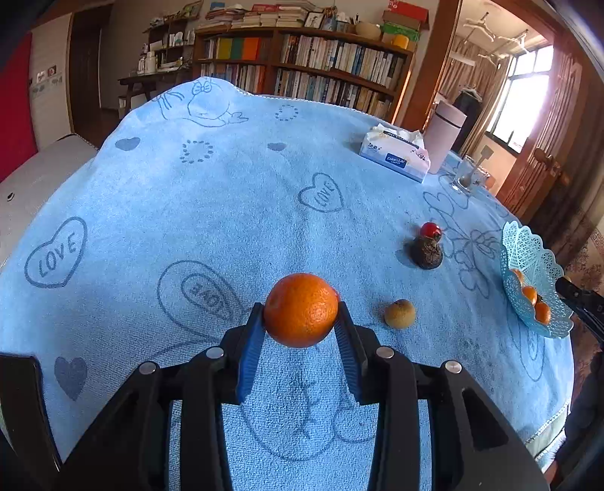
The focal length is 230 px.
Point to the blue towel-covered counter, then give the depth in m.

<227, 196>, 0.244 meters

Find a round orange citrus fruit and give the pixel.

<301, 310>

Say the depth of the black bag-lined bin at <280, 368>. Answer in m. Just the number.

No black bag-lined bin visible

